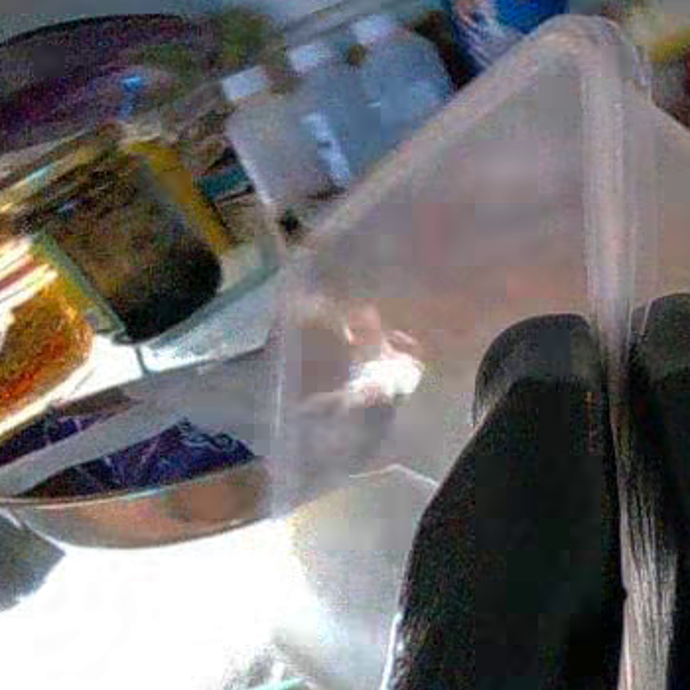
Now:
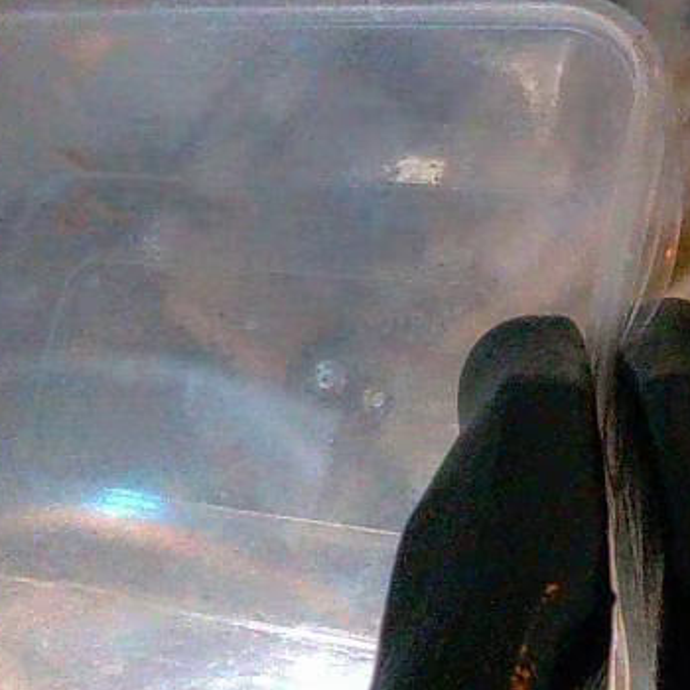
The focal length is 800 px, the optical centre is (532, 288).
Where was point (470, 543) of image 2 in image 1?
on the gripper
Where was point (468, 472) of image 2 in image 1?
on the gripper
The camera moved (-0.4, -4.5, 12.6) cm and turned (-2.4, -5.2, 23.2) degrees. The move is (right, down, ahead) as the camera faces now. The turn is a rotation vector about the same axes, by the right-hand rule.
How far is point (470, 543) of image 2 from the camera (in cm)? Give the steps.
Same point in image 1: it moves with the camera, so can't triangulate
Depth ≈ 6.1 cm
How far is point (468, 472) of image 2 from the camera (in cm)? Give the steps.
Same point in image 1: it moves with the camera, so can't triangulate
Depth ≈ 6.7 cm
